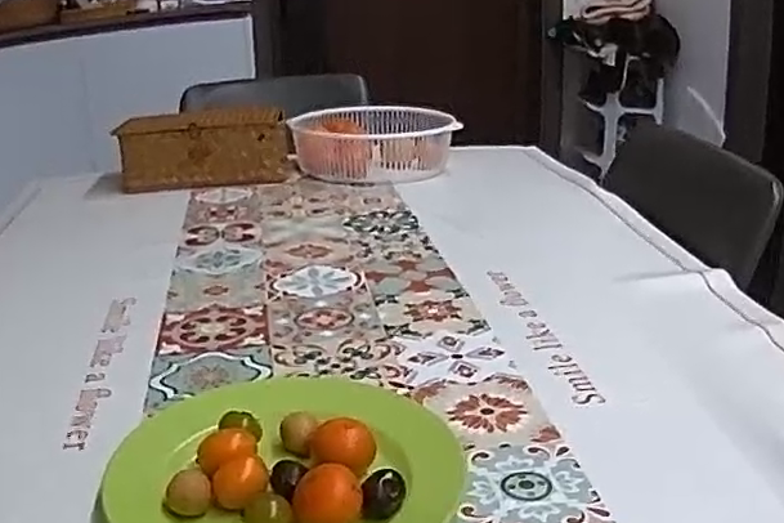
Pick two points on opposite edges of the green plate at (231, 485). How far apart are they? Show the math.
Real span ≈ 21.6 cm
Edge pixels: (102, 485), (464, 485)
Apparent span = 464 - 102 = 362 px
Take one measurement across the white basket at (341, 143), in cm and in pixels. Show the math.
Real span ≈ 23.3 cm
Edge pixels: (294, 144), (449, 144)
Apparent span = 449 - 294 = 155 px
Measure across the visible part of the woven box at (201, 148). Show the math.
Real span ≈ 25.2 cm
Edge pixels: (120, 155), (287, 142)
Apparent span = √((287 - 120)² + (155 - 142)²) = 168 px
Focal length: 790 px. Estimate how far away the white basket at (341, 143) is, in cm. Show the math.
Depth = focal length × real span / apparent span = 790 × 23.3 / 155 = 118.8 cm
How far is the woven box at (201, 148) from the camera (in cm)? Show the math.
Depth = focal length × real span / apparent span = 790 × 25.2 / 168 = 118.5 cm
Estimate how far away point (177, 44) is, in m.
1.934
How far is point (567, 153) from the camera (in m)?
2.396
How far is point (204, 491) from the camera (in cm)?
45.2
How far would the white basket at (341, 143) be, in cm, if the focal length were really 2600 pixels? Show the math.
Depth = focal length × real span / apparent span = 2600 × 23.3 / 155 = 390.8 cm
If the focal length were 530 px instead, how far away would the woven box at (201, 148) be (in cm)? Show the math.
Depth = focal length × real span / apparent span = 530 × 25.2 / 168 = 79.5 cm
